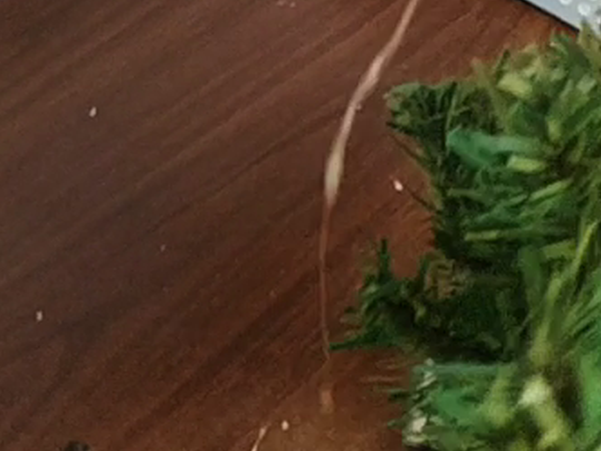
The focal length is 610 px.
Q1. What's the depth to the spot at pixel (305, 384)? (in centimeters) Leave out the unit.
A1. 28.5

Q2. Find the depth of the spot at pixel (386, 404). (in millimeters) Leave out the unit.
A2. 283

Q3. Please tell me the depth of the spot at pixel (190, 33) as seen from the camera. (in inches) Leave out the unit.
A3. 14.3

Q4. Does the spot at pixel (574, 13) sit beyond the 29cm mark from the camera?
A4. yep

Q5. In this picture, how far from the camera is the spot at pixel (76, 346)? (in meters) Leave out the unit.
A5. 0.284

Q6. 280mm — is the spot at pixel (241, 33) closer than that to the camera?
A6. nope

